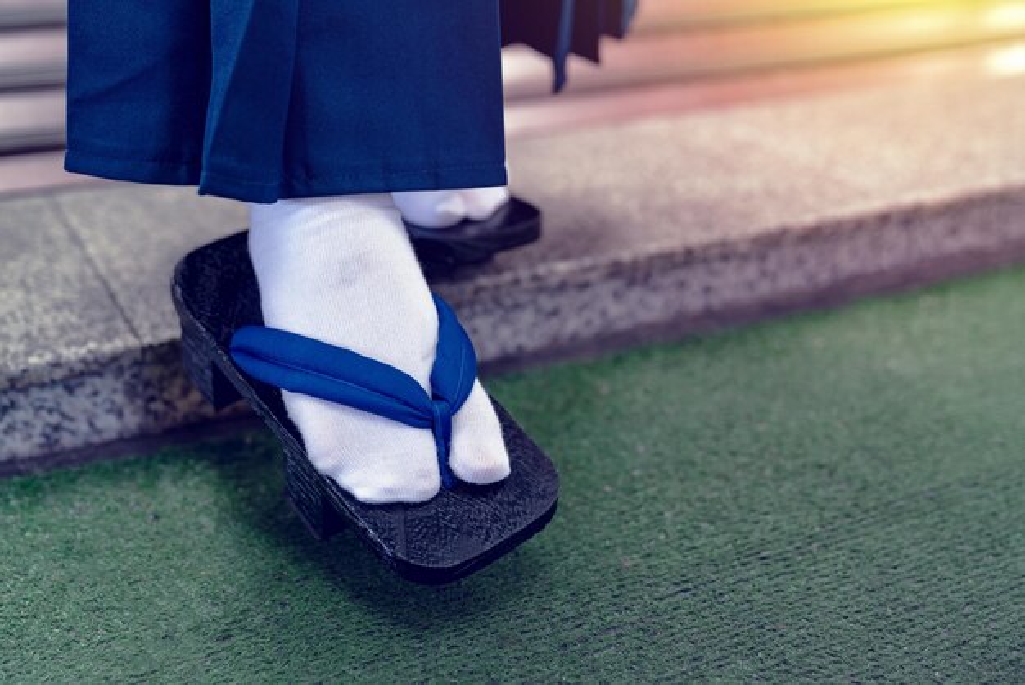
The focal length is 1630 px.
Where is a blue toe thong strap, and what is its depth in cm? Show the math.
Position in the image: (367, 377)
Endpoints: (230, 348), (469, 394)
Span in pixels = √((469 - 230)² + (394 - 348)²) = 243 px
Actual span ≈ 13.0 cm
Depth = focal length · actual span / span in pixels = 1630 · 13.0 / 243 = 87.2 cm
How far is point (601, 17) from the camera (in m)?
1.083
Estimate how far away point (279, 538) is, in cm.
94.5
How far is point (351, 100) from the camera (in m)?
0.873
